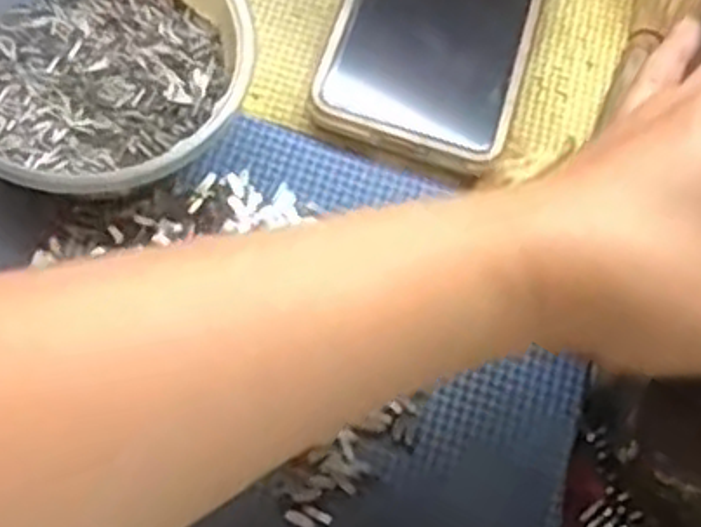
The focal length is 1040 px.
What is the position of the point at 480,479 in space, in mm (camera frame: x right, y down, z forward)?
(42, 70, 358)

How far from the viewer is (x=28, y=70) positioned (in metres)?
0.373

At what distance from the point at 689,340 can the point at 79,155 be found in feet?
0.668

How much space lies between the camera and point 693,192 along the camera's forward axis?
278 millimetres

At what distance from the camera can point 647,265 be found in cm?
27.3

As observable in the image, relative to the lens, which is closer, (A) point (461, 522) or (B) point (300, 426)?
(B) point (300, 426)

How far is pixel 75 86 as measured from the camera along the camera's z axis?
369 mm

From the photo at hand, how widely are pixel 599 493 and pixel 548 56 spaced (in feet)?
0.569

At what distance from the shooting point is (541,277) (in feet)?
0.891

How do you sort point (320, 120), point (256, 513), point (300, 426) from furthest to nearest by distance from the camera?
point (320, 120)
point (256, 513)
point (300, 426)

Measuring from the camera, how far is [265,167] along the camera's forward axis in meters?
0.391

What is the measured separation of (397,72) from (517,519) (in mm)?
170

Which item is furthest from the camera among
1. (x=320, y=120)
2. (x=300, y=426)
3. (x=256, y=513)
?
(x=320, y=120)

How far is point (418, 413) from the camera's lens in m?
0.362

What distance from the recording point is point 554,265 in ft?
0.892

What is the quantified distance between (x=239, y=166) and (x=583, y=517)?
0.169 m

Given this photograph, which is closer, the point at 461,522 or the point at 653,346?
the point at 653,346

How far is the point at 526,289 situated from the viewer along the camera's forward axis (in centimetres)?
27.2

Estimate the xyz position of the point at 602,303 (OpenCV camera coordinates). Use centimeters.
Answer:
(6.3, 1.0, 27.3)

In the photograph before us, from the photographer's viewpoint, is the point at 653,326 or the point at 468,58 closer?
the point at 653,326

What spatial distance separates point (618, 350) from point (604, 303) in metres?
0.013

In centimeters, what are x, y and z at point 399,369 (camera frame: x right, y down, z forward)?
(1.2, 2.7, 27.2)

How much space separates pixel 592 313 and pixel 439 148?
0.137 m
